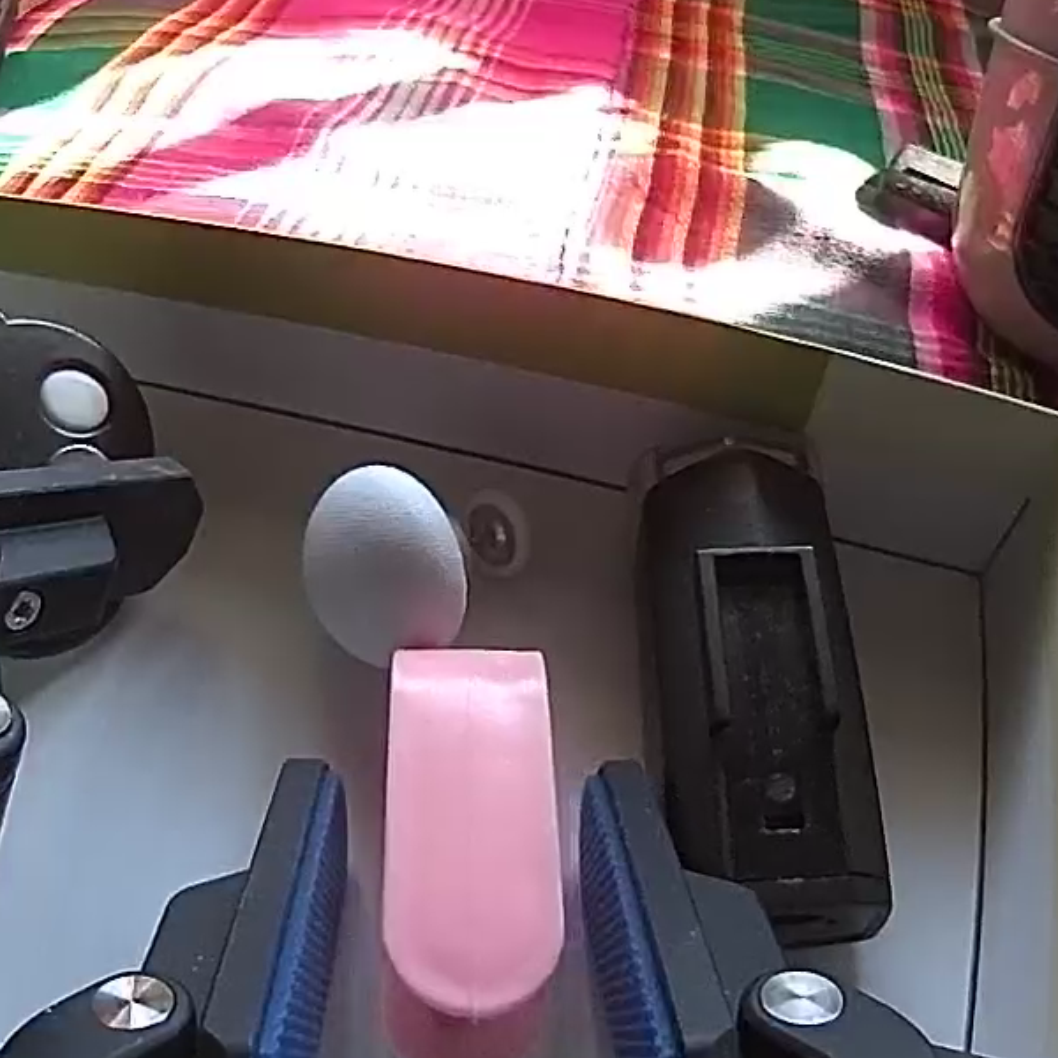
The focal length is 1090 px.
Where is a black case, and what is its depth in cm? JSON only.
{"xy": [753, 681], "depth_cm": 11.8}
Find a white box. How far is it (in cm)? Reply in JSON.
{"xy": [1035, 752], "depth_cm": 11.9}
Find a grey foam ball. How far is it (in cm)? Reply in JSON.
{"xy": [387, 554], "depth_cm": 12.9}
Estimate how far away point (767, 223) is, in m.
0.212
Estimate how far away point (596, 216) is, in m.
0.212
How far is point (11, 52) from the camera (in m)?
0.263
